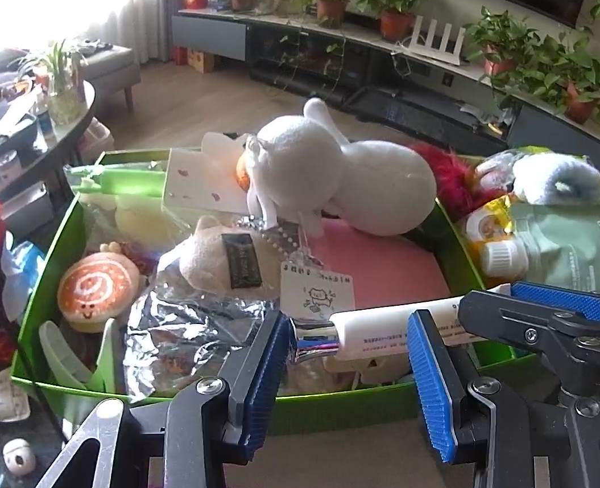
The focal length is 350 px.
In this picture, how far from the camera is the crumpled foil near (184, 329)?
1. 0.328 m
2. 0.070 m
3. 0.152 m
3.
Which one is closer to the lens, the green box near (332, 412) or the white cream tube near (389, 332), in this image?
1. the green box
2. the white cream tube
2.
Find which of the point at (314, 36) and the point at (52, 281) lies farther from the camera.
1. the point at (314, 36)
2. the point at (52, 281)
1.
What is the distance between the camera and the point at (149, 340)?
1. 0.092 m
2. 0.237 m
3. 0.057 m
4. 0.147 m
4.
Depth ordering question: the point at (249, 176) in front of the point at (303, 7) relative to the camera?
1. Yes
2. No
1.
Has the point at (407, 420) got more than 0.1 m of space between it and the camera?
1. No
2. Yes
2.
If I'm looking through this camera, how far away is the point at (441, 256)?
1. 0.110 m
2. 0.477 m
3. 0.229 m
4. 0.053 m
3.
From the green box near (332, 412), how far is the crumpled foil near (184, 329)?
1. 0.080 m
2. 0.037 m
1.
